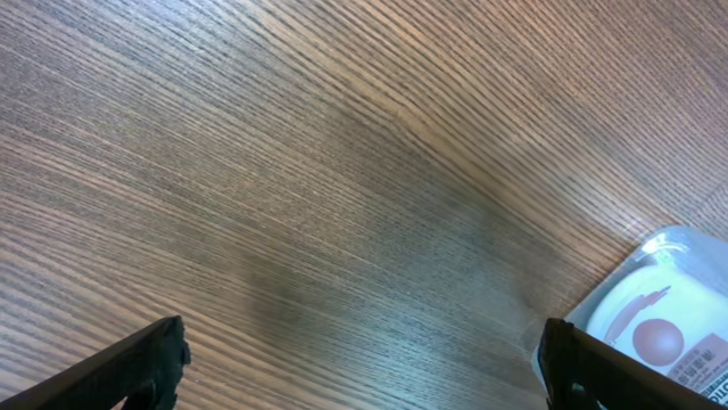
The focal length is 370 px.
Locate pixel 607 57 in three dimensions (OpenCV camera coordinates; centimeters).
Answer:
(10.2, -6.2, 15.4)

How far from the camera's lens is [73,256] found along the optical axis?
157 mm

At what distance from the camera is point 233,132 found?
14.7cm

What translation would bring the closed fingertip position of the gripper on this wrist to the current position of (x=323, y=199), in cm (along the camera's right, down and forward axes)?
(-1.7, -3.6, 6.7)

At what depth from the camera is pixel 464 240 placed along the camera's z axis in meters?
0.179

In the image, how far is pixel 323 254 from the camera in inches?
6.78

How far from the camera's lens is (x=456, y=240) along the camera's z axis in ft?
0.586

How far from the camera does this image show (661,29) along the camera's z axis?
0.499 feet

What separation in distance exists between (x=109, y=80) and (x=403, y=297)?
0.509ft

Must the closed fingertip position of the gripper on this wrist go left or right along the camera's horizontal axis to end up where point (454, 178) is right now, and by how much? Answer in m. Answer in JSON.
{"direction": "right", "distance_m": 0.041}

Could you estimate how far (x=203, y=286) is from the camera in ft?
0.560

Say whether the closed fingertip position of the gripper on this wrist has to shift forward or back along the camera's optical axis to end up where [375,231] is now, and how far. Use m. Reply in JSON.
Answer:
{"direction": "forward", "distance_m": 0.076}

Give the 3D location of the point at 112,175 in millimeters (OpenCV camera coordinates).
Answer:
(-102, -12, 147)

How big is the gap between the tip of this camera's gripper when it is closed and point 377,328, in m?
0.102

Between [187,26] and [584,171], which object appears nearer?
[187,26]

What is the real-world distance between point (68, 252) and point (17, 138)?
0.161 feet

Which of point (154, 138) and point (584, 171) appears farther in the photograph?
point (584, 171)

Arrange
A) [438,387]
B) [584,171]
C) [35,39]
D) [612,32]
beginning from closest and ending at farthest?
[35,39], [612,32], [584,171], [438,387]

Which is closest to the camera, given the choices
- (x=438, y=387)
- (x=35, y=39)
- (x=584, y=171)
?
(x=35, y=39)

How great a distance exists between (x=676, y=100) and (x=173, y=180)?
22.3 cm

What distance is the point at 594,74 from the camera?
0.156 m

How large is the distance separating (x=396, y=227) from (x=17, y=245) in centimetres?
16.1

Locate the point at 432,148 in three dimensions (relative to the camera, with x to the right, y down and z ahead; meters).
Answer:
(0.029, -0.025, 0.159)

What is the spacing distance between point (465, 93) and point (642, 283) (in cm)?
13.6

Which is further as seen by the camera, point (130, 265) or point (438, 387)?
point (438, 387)

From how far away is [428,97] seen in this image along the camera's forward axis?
0.495 feet

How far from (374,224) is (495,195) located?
0.058 metres
